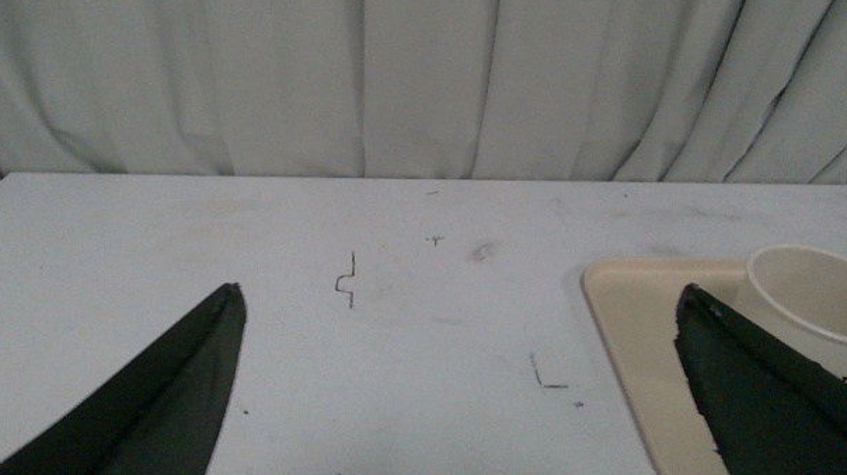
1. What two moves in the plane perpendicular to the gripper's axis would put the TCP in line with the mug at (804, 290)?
It's 11.5 in right and 8.4 in down in the gripper's frame.
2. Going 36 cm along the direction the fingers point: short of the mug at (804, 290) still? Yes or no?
No.
